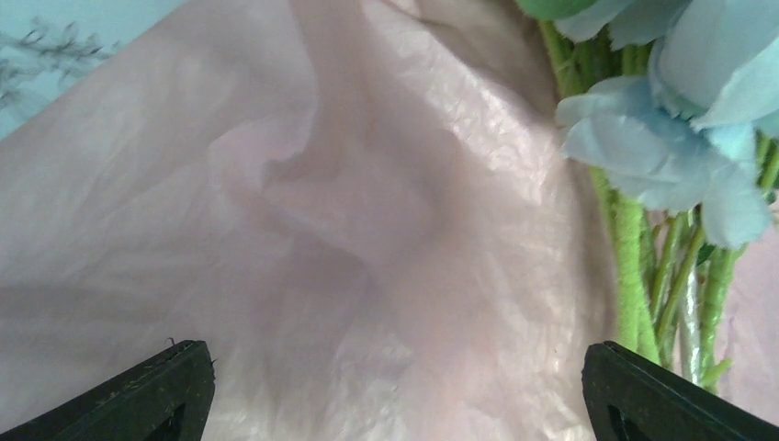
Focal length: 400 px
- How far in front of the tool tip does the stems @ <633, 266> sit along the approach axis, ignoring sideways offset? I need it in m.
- 0.041 m more.
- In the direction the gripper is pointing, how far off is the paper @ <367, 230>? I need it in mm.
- 33 mm in the pointing direction.
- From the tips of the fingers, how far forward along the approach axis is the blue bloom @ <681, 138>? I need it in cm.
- It's 2.4 cm.
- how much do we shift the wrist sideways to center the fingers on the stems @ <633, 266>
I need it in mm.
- For the stems @ <633, 266>: 78 mm to the right.
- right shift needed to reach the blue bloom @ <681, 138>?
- Yes
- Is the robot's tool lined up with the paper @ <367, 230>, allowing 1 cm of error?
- No
